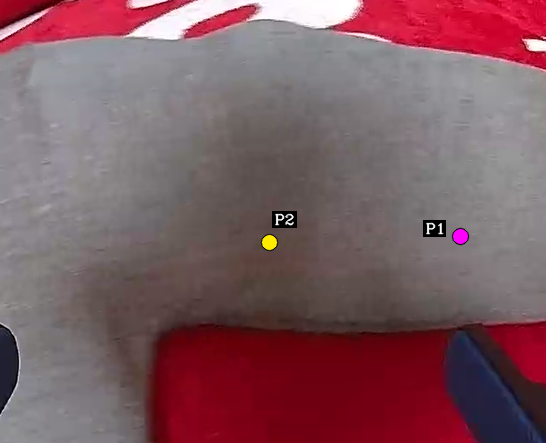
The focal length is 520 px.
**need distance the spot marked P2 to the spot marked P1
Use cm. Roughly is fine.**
7 cm

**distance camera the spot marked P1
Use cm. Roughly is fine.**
19 cm

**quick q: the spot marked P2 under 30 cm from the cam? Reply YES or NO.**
YES

